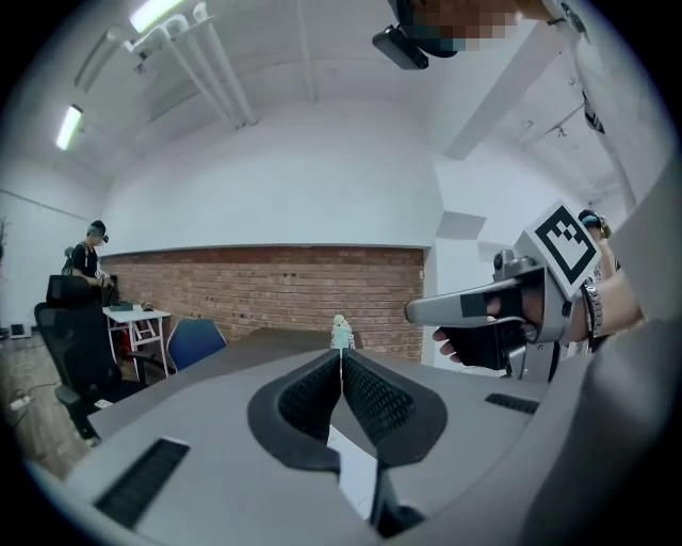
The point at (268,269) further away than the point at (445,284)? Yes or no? yes
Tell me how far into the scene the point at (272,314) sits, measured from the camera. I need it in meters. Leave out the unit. 1.40
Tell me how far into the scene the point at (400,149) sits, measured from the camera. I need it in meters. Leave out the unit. 1.39
